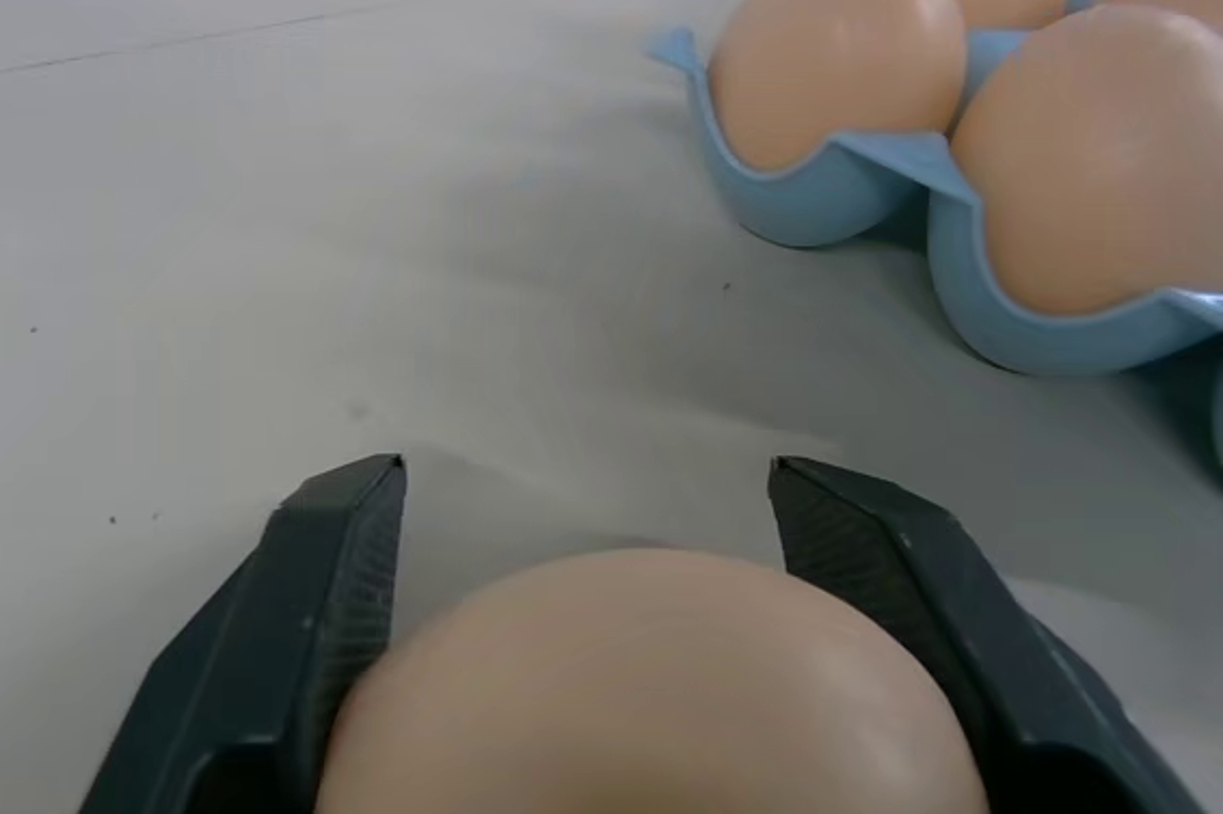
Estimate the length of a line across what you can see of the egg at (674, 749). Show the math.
Physical span ~ 4.7 cm
Opposite edges: (329, 749), (969, 749)
Span in pixels = 969 - 329 = 640 px
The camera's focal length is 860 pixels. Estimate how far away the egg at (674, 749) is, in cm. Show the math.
Distance = focal length * physical span / span in pixels = 860 * 4.7 / 640 = 6.3 cm
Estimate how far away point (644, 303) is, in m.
0.14
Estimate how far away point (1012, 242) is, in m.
0.11
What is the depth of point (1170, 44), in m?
0.10
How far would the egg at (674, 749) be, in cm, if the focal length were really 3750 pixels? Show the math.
Distance = focal length * physical span / span in pixels = 3750 * 4.7 / 640 = 27.5 cm
